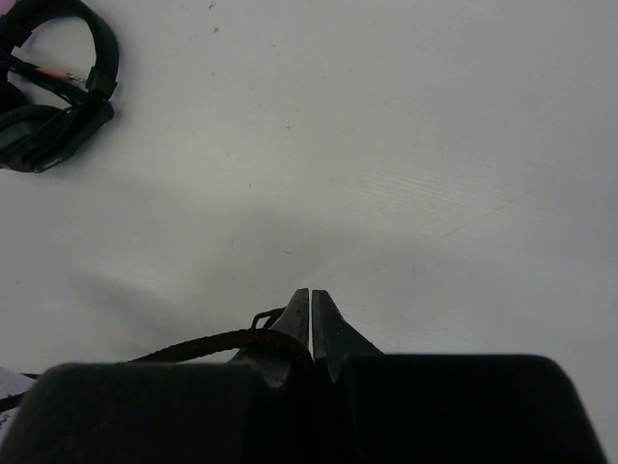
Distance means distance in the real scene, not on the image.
### Next, the distance between the spot at pixel (145, 234) and the spot at pixel (461, 51).
15 in

### What's the depth to the spot at pixel (461, 51)?
14 in

### Depth to the spot at pixel (539, 284), please.
14 in

### Find the distance between the spot at pixel (131, 121) and the spot at pixel (539, 284).
18 in

### Which has more distance from the camera: the spot at pixel (442, 18) or the spot at pixel (145, 234)?
the spot at pixel (145, 234)

### For this photo, is the spot at pixel (131, 121) or the spot at pixel (483, 277) closer to the camera?
the spot at pixel (483, 277)

### Camera-to-spot at pixel (152, 300) range?
17 in

